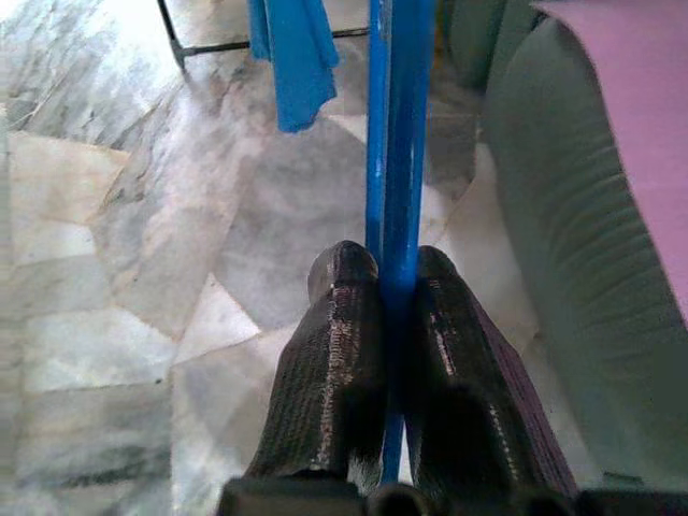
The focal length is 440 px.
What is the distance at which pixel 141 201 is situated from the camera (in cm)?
91.0

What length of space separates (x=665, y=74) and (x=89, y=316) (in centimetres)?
92.3

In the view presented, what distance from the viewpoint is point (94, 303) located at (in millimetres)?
822

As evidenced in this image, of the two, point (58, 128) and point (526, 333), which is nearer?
point (526, 333)

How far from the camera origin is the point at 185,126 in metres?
0.992

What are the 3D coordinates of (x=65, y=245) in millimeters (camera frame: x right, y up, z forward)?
(-557, 24, 876)

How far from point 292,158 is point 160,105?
36.0 cm

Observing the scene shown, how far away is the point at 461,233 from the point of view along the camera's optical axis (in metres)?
0.849

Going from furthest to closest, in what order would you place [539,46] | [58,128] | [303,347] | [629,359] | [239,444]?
[58,128] > [239,444] > [539,46] > [629,359] > [303,347]

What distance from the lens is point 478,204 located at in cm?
87.4

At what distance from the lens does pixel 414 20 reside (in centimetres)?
5.9

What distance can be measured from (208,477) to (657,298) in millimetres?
655

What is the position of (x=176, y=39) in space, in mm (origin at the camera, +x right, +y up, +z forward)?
(-395, 519, 1037)

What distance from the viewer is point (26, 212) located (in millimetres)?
913

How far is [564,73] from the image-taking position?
48.6 centimetres

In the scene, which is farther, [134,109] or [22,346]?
[134,109]

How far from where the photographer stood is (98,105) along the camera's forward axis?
1031 millimetres

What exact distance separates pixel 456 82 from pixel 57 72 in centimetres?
97.5

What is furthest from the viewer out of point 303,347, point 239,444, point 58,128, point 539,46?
point 58,128

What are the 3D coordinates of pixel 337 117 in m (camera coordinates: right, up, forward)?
(-0.014, 0.313, 0.983)

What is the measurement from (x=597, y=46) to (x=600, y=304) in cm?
27.5

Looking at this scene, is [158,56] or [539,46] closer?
[539,46]

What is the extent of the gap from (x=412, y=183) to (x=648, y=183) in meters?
0.424
